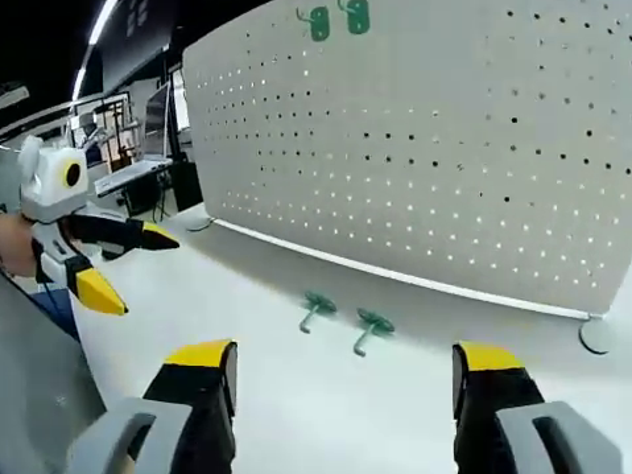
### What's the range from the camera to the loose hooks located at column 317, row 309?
31.6 cm

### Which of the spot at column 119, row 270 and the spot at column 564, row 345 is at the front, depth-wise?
the spot at column 564, row 345

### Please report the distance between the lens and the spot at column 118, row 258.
47.0 cm

